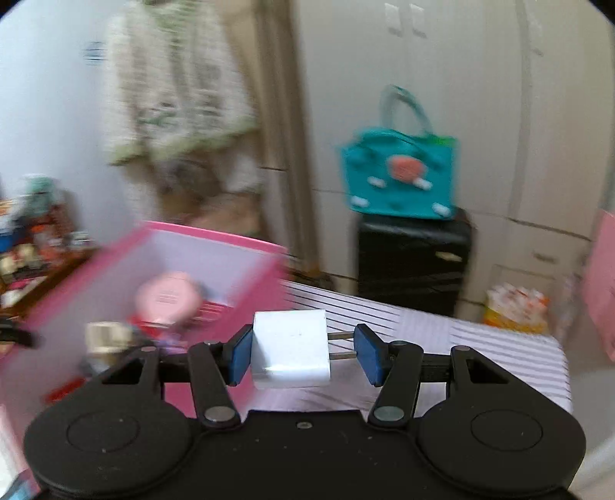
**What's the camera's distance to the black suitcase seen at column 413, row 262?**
Roughly 30.2 inches from the viewpoint.

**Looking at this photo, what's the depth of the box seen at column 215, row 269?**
It's roughly 12.9 inches from the lens.

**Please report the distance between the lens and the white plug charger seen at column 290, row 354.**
Depth: 5.0 inches.

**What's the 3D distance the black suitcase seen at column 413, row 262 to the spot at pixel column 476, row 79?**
I get 23.0 inches.

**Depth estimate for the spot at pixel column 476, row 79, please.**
Depth: 22.5 inches.

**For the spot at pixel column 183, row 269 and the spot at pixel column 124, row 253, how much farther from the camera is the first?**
by 2.2 inches

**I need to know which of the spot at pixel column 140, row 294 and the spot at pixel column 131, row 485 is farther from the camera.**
It's the spot at pixel column 140, row 294.

